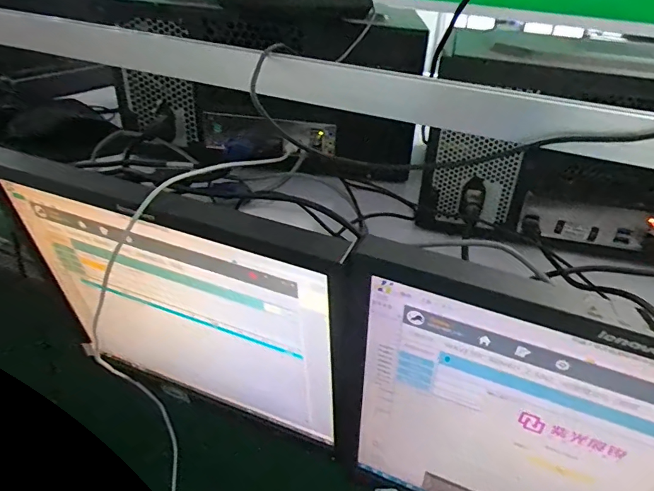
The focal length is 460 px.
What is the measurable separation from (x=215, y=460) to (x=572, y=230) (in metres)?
0.55

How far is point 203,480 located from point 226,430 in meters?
0.08

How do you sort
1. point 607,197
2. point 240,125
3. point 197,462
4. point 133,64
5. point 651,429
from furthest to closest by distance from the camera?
point 197,462 > point 240,125 > point 607,197 > point 133,64 > point 651,429

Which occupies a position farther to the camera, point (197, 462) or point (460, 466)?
point (197, 462)

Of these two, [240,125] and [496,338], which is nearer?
[496,338]

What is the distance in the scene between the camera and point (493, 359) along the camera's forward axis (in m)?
0.32

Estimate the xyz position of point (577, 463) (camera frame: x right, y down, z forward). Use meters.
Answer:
(0.195, 0.170, 0.339)

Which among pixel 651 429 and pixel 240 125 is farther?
pixel 240 125

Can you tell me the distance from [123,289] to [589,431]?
1.418ft

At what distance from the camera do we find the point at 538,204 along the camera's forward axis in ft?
1.38

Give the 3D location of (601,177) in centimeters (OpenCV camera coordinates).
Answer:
(25.1, -6.2, 39.6)

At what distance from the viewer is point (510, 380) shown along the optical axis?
326mm

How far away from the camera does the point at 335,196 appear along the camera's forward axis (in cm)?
51.9

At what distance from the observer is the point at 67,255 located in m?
0.48

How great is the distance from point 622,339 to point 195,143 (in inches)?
19.28

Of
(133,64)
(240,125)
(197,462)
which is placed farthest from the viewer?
(197,462)

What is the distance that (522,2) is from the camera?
156.7cm

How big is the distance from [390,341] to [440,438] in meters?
0.12

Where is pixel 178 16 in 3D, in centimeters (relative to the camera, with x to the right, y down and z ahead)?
(-16.1, -25.2, 51.7)

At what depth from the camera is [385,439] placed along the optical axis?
0.44 metres

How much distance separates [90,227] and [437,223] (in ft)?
1.07

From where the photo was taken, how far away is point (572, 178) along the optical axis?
0.40m

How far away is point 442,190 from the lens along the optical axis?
43.9 cm
